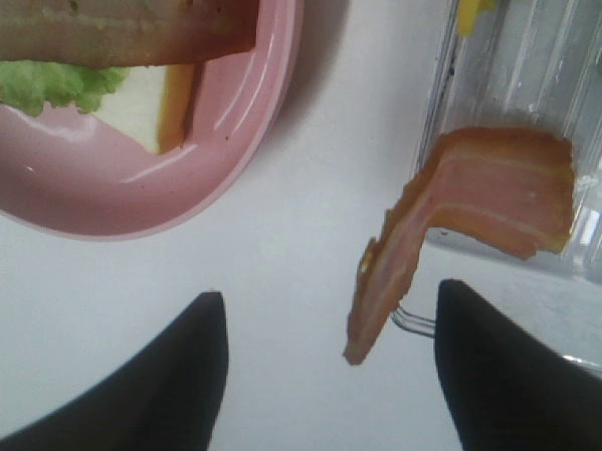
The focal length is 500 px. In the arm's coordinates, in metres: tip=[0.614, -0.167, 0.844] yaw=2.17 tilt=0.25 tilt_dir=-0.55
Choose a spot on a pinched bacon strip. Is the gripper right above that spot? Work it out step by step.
Pinched bacon strip: pixel (496, 185)
Where the gripper would land: (370, 163)
Gap right in the picture ≈ 0.048 m
Gap up in the picture ≈ 0.003 m
Picture right, in the arm's axes = (cos(yaw), sin(yaw)) = (cos(2.17), sin(2.17)) = (-0.564, 0.826)
Picture up, in the arm's axes = (-sin(yaw), cos(yaw)) = (-0.826, -0.564)
Move = gap right · picture right + gap up · picture up = 0.048 · (-0.564, 0.826) + 0.003 · (-0.826, -0.564) = (-0.030, 0.038) m
Target = tip + move = (0.614, -0.167) + (-0.030, 0.038) = (0.584, -0.129) m
Distance to move = √((-0.030)² + 0.038²) = 0.048 m
Lined up (within 0.02 m)? 0.048 ≥ 0.02, so no
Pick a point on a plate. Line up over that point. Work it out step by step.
Plate: pixel (76, 180)
Where the gripper would land: (370, 163)
Gap right in the picture ≈ -0.136 m
Gap up in the picture ≈ -0.021 m
Picture right, in the arm's axes = (cos(yaw), sin(yaw)) = (cos(2.17), sin(2.17)) = (-0.564, 0.826)
Picture up, in the arm's axes = (-sin(yaw), cos(yaw)) = (-0.826, -0.564)
Move = gap right · picture right + gap up · picture up = -0.136 · (-0.564, 0.826) + (-0.021) · (-0.826, -0.564) = (0.094, -0.100) m
Target = tip + move = (0.614, -0.167) + (0.094, -0.100) = (0.708, -0.267) m
Distance to move = √(0.094² + (-0.100)²) = 0.137 m
Lined up before moving (within 0.02 m)? 0.137 ≥ 0.02, so no
